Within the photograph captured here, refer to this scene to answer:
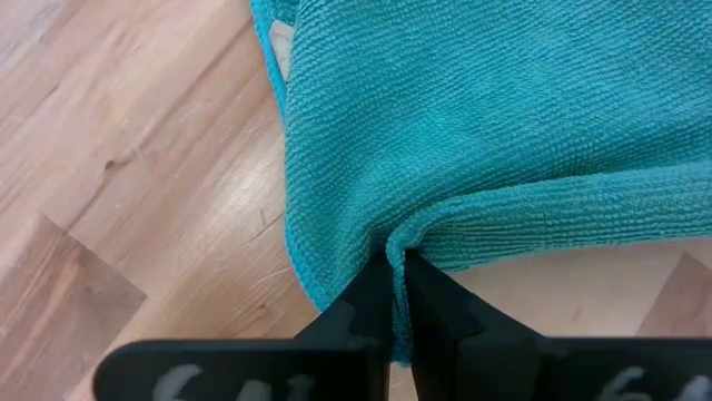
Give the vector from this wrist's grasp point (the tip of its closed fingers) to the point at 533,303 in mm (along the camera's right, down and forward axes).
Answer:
(46, 13, 6)

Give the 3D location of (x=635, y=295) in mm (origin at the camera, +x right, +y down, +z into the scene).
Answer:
(93, 31, 120)

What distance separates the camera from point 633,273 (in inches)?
4.69

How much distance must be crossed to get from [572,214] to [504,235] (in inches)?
0.74

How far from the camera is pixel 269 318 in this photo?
106mm

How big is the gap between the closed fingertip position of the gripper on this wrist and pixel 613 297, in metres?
0.077

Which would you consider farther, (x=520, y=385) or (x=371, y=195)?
(x=371, y=195)

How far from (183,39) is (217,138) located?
0.033 m

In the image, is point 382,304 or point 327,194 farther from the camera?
point 327,194

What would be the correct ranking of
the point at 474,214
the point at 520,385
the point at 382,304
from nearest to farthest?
the point at 520,385, the point at 382,304, the point at 474,214

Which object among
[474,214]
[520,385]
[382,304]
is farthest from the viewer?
[474,214]

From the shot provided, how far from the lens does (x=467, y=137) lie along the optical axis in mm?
104

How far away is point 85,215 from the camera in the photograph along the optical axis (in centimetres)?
10.3

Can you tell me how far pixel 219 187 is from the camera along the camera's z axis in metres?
0.107

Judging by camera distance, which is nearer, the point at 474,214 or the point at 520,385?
the point at 520,385

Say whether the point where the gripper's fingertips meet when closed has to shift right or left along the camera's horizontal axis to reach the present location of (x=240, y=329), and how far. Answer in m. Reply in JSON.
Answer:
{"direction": "left", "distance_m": 0.045}

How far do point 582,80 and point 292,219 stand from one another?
0.096 metres

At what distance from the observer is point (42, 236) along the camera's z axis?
10.1 centimetres

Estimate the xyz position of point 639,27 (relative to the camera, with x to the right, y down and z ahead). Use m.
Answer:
(0.086, -0.054, 0.110)

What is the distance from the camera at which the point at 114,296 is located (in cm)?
10.2

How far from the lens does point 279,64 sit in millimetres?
106

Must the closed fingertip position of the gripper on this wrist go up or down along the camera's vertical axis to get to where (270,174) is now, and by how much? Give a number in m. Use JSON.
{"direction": "up", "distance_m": 0.028}

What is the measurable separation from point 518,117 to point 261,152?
7.7 cm

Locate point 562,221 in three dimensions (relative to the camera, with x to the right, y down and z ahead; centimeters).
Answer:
(5.6, 0.5, 9.8)

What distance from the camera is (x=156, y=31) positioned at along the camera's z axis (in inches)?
4.28

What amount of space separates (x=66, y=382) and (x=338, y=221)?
0.088 meters
